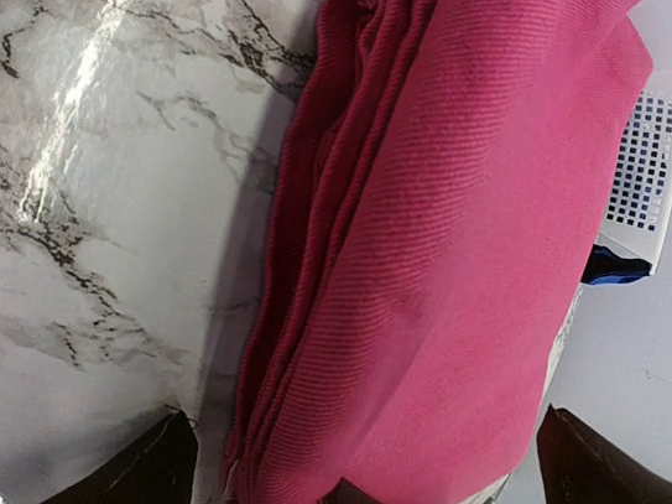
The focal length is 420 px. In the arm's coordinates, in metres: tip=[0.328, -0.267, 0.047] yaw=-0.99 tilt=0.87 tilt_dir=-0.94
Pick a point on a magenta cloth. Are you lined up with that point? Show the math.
Magenta cloth: at (472, 92)
Spot straight below the gripper: (357, 436)
Offset right in the image ≈ 0.025 m
Offset up in the image ≈ 0.078 m
Image right, in the arm's axes = (cos(yaw), sin(yaw)) = (cos(-0.99), sin(-0.99)) = (0.549, -0.836)
Image up, in the arm's axes = (-sin(yaw), cos(yaw)) = (0.836, 0.549)
Move = offset right × image right + offset up × image up = 0.025 × (0.549, -0.836) + 0.078 × (0.836, 0.549) = (0.079, 0.022) m
New position = tip + move = (0.328, -0.267) + (0.079, 0.022) = (0.407, -0.245) m
Distance to move = √(0.079² + 0.022²) = 0.082 m
Lined up (within 0.02 m)? 0.082 ≥ 0.02, so no
